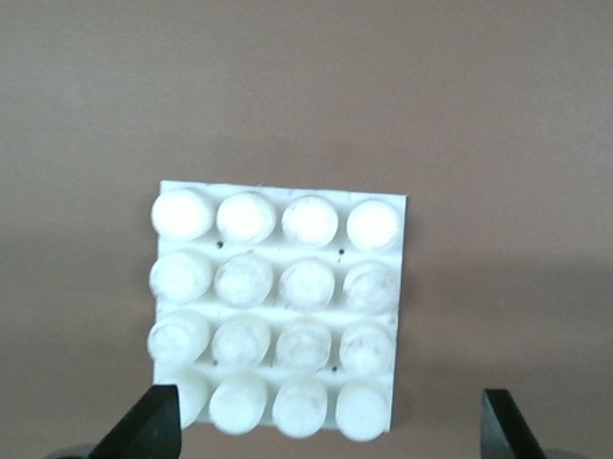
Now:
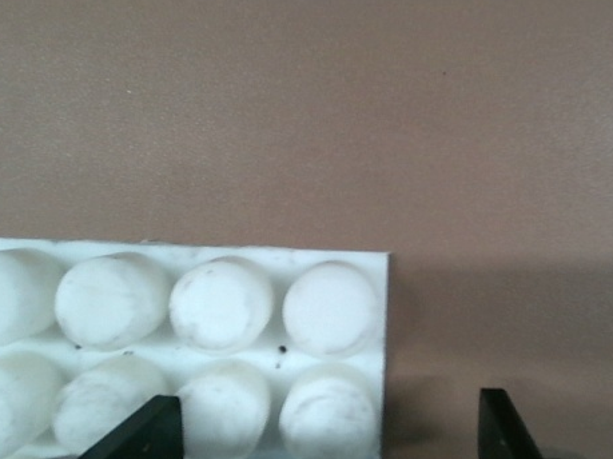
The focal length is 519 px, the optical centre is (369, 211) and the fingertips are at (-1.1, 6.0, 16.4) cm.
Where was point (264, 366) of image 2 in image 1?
[331, 261]
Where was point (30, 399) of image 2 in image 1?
[201, 272]
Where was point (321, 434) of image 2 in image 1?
[367, 294]
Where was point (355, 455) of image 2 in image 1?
[385, 309]
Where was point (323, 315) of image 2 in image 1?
[368, 227]
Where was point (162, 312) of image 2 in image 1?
[276, 225]
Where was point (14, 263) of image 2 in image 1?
[193, 195]
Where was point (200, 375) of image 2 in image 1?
[298, 261]
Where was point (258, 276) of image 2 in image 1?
[331, 206]
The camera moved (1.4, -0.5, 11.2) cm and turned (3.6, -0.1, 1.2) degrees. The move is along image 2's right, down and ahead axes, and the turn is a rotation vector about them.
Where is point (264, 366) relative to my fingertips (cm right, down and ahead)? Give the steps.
In image 1: (331, 261)
Lens distortion: small
With the camera's turn undone = (331, 261) rotated by (-3.6, 0.1, -1.2) degrees = (333, 295)
Shift in y = 295 - 366 = -71 px
Pixels from centre = 295 - 211 = 84 px
Depth = (focal length * move down - pixels from centre * move ahead) / shift = (519 * (-0.5) - 84 * 11.2) / (-71) = (-259.5 - 940.8) / (-71) = -1200.3 / (-71) = 16.9 cm
Right of the camera = (x - centre x) * depth / focal length = (264 - 369) * 16.9 / 519 = -3.4 cm
Down from the camera = (y - centre y) * depth / focal length = (366 - 211) * 16.9 / 519 = 5.0 cm
From the fingertips = (right, down, depth) - fingertips = (-3.4, 5.0, 16.9) - (-1.1, 6.0, 16.4) = (-2.3, -1.0, 0.5) cm
If I closed now, would that point be between the fingertips? maybe
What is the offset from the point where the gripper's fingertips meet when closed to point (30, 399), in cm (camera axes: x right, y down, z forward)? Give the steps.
In image 1: (201, 272)
Lens distortion: small
With the camera's turn undone = (201, 272) rotated by (-3.6, 0.1, -1.2) degrees = (202, 309)
Shift in x = 202 - 30 = 172 px
Pixels from centre = 202 - 369 = -167 px
Depth = (focal length * move right - pixels from centre * move ahead) / shift = (519 * 1.4 - (-167) * 11.2) / 172 = (726.6 - (-1870.4)) / 172 = 2597 / 172 = 15.1 cm
Right of the camera: about -10.0 cm
Down from the camera: about 5.6 cm
From the fingertips = (right, down, depth) - fingertips = (-10.0, 5.6, 15.1) - (-1.1, 6.0, 16.4) = (-8.9, -0.4, -1.3) cm
If I closed now, would that point be between the fingertips? no
